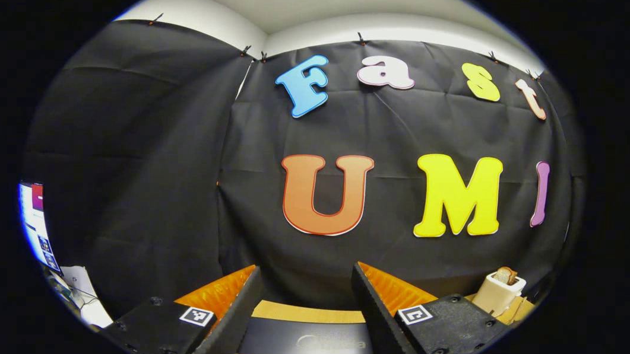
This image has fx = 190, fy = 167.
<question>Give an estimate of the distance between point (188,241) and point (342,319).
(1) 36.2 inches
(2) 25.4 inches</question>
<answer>(2)</answer>
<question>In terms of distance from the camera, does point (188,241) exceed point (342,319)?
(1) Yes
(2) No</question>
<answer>(1)</answer>
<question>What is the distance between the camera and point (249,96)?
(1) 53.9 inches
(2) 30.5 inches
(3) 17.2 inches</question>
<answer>(2)</answer>
